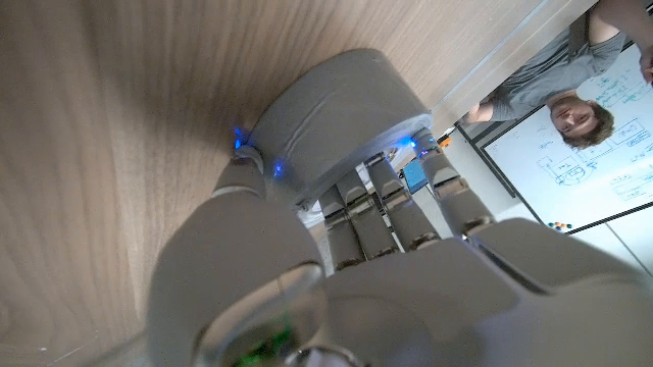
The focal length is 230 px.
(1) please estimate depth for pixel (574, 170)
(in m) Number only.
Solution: 1.50
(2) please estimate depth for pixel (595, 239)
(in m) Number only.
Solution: 1.51
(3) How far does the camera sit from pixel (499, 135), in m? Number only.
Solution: 1.75
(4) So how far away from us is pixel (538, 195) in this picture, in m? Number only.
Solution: 1.64
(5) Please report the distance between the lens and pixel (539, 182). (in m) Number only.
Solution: 1.63
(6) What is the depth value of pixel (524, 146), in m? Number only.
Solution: 1.64
